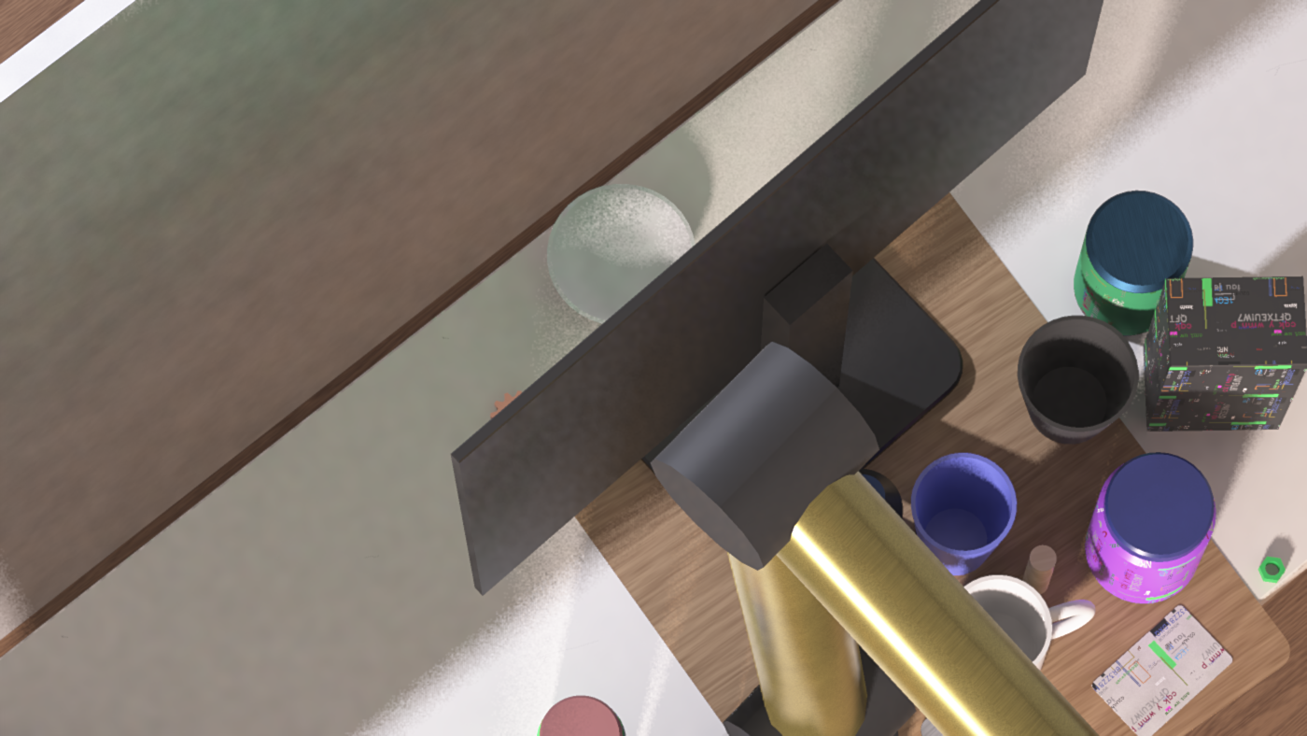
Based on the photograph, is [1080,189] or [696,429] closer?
[696,429]

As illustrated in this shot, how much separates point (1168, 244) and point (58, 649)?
32.08 inches

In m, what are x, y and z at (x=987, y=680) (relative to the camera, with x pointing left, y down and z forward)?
(-0.188, 0.176, 2.614)

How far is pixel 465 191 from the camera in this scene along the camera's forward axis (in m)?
3.762

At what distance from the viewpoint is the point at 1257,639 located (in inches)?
126.41

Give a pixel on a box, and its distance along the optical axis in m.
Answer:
(1225, 353), 3.100 m

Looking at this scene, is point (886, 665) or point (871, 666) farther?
point (871, 666)

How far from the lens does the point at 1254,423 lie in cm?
323.7

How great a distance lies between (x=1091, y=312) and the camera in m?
3.253

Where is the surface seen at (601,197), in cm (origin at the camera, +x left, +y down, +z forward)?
(3.7, -12.0, 328.2)

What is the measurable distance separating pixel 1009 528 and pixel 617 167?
3.078ft

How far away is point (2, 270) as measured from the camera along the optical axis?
317.0 centimetres

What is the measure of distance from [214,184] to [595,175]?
2.316ft

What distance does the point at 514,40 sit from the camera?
3537 millimetres

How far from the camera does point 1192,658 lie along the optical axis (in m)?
3.207

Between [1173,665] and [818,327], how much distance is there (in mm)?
375

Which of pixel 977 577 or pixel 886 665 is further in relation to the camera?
pixel 977 577

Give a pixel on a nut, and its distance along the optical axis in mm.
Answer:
[1271, 577], 3215 mm

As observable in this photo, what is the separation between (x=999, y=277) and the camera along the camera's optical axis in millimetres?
3285
